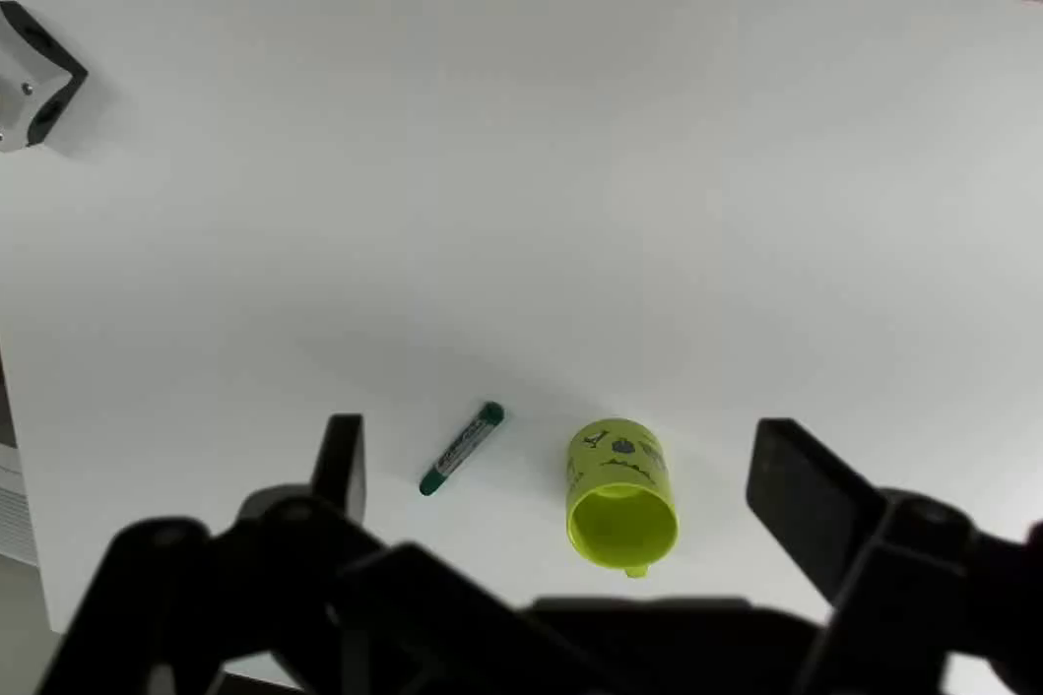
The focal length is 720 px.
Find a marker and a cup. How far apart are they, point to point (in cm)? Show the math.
Marker: at (489, 416), depth ≈ 63.0 cm
Cup: at (621, 513), depth ≈ 63.9 cm
Offset in the image plane ≈ 14.6 cm
Depth offset = 63.9 − 63.0 = 0.9 cm
Distance = √(offset in the image plane² + depth offset²) = √(14.6² + 0.9²) = 14.6 cm
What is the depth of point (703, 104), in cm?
50.2
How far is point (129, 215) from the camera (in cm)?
61.6
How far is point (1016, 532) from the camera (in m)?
0.614
